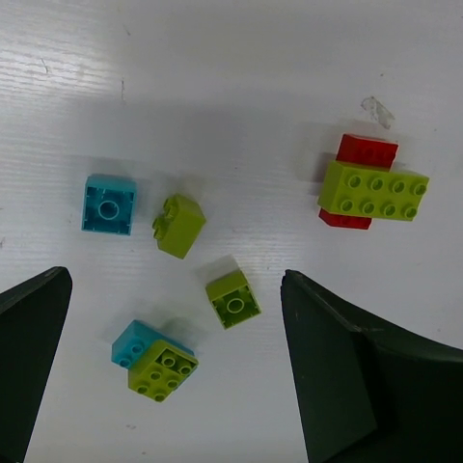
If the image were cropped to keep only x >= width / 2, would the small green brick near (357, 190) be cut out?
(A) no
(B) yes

(A)

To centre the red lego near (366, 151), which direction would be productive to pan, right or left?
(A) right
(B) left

(A)

